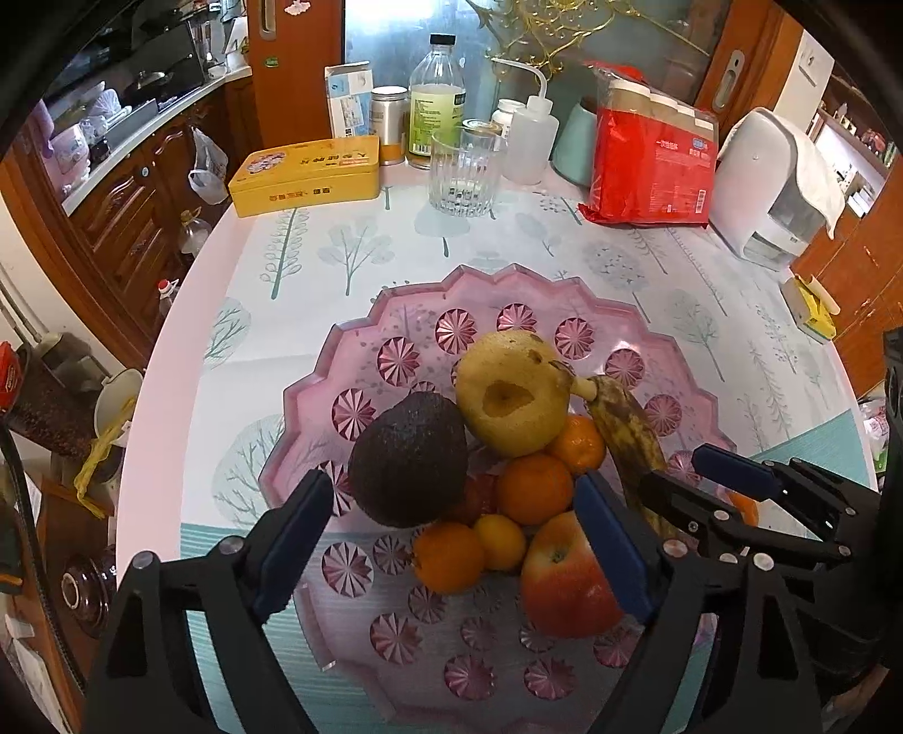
[request] Depth-wise, which is further back, the banana at pixel <622, 424> or the dark avocado at pixel <409, 459>? Tell me briefly.
[reply] The banana is the farther one.
[request] For this image, determine the depth of the red package at pixel <653, 169>. Tell me briefly.
[reply] 12.8 in or so.
[request] Is the dark avocado at pixel <409, 459> small enough across to fit a 1 in opening? (Y/N)
[reply] N
